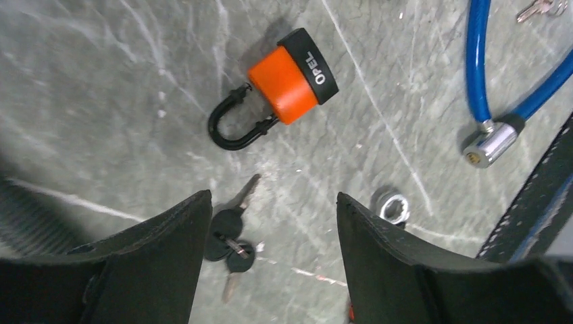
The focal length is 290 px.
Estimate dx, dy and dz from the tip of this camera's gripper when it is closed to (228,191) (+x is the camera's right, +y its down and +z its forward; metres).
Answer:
(-0.034, 0.002, 0.055)

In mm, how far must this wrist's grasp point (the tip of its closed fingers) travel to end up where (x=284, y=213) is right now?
80

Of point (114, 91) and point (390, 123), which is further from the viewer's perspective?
point (390, 123)

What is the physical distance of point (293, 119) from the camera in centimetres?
18.6

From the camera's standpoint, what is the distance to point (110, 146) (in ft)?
0.559

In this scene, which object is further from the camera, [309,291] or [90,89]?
[309,291]

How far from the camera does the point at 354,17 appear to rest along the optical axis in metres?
0.199

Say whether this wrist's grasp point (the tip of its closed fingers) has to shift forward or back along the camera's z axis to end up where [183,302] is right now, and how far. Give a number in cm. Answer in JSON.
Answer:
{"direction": "back", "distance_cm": 4.0}

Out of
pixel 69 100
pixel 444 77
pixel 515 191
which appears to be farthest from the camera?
pixel 515 191

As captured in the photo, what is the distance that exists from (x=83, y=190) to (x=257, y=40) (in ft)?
0.456

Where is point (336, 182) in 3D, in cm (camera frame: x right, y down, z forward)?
(4.0, 1.5, 23.5)

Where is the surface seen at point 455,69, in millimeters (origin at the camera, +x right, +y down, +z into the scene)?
(142, -79, 242)

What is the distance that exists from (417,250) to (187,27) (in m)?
0.163

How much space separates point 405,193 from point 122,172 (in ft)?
0.744

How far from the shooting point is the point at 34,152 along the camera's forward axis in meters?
0.158

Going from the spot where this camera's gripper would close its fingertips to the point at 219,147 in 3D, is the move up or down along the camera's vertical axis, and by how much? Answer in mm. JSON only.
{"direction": "up", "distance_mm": 28}

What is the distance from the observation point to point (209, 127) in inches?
7.24

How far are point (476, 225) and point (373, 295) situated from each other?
0.294m

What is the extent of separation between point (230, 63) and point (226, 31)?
0.73 inches

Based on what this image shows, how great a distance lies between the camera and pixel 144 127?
17.4 cm

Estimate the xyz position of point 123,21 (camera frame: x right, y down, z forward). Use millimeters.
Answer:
(-87, -76, 155)

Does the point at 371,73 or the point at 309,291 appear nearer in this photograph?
the point at 371,73

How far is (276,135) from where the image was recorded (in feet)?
0.671

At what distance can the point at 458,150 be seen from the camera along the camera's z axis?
10.73 inches

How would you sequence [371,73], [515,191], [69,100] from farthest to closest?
[515,191] > [371,73] > [69,100]

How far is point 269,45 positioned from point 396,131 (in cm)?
12.6

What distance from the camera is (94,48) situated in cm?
15.4
